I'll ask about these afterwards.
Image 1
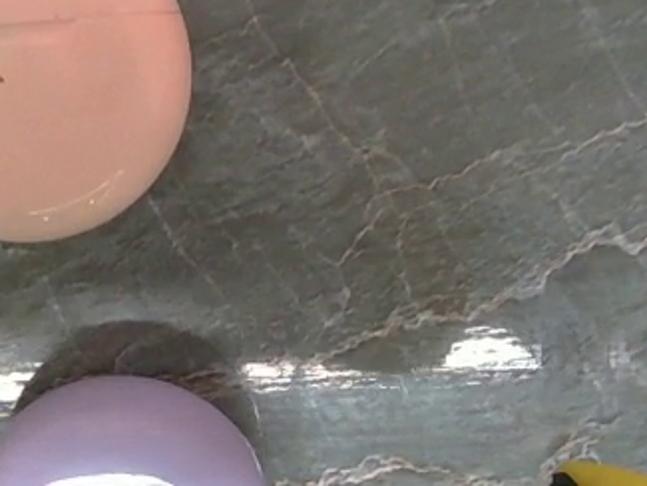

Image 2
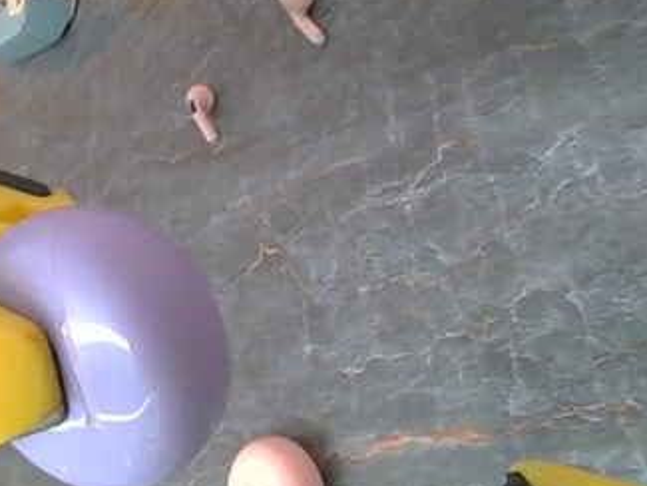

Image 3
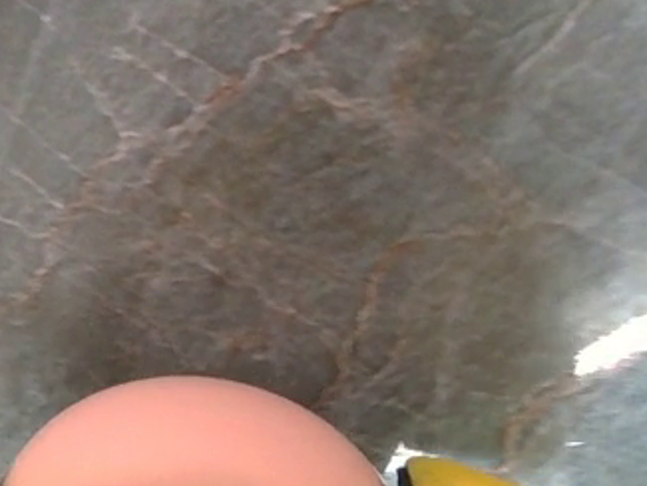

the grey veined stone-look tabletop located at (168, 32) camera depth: 89 millimeters.
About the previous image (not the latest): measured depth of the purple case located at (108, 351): 114 millimeters.
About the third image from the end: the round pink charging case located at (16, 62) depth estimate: 98 millimeters.
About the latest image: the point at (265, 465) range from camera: 82 millimeters.
